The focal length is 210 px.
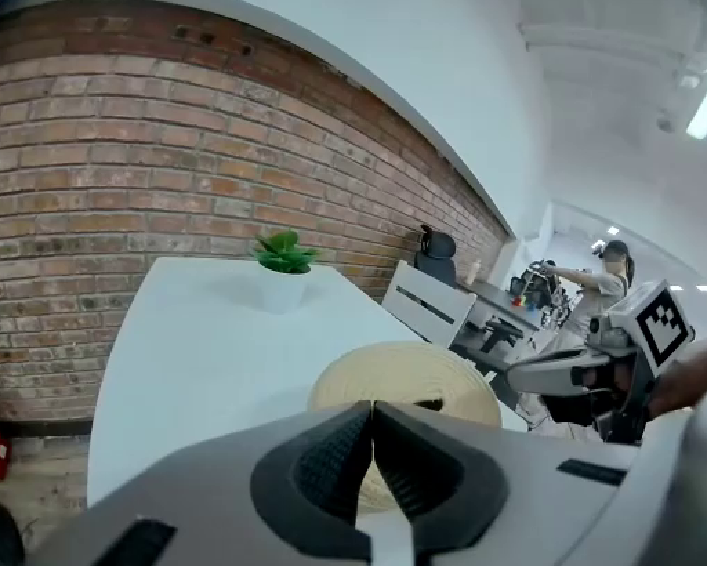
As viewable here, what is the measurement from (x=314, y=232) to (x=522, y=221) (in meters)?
2.34

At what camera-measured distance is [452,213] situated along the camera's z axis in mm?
1295

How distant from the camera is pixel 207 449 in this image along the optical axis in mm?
54

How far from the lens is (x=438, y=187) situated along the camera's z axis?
1.10 m

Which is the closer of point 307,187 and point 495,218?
point 307,187

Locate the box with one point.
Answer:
[401,373]

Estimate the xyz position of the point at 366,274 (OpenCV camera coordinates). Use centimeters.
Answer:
(6.6, -4.6, 105.4)

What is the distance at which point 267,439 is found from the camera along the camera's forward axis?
0.212ft

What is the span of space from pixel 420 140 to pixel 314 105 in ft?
1.82

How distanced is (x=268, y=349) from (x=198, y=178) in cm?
52.4

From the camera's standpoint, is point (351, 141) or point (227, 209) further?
point (351, 141)

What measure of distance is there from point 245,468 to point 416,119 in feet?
3.31

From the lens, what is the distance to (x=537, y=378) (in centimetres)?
14.0

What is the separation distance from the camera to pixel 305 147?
628 mm

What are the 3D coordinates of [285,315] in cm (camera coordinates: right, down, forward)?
(-14.7, 6.8, 43.4)

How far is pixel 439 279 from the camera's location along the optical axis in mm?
1062

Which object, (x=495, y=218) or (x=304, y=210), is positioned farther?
(x=495, y=218)

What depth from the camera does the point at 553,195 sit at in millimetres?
2261
